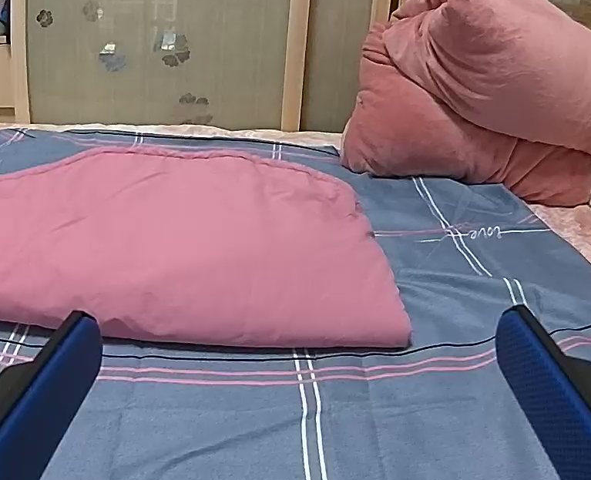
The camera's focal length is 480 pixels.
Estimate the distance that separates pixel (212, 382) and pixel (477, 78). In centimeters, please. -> approx. 65.1 cm
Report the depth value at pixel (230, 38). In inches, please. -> approx. 43.3 in
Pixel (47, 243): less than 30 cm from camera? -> nope
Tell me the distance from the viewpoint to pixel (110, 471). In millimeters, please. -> approx. 311 mm
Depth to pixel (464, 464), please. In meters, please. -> approx. 0.347 m
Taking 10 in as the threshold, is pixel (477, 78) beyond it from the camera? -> yep
